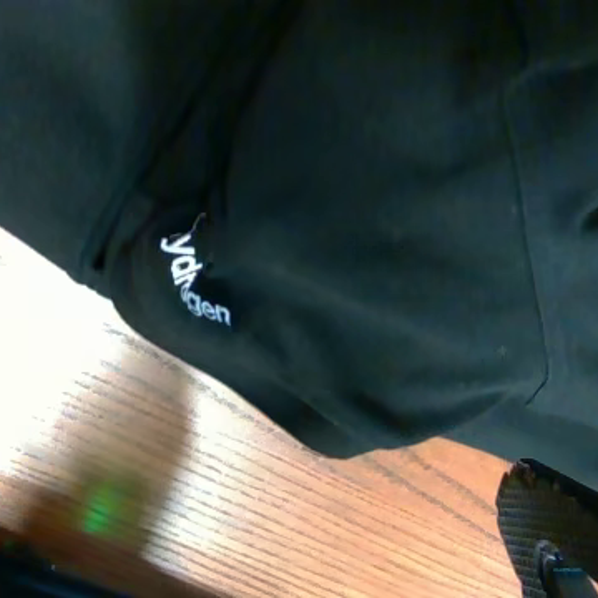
Q: Would the gripper still be short of the black garment at (x=467, y=266) after advancing 9 inches in the direction it points?
A: no
Q: Would the gripper still be short of the tiny white logo at (x=176, y=248) after advancing 9.4 inches in the direction it points?
A: no
Q: What's the sideways correction so the jaws line up with the black garment at (x=467, y=266)?
A: 3.3 inches right
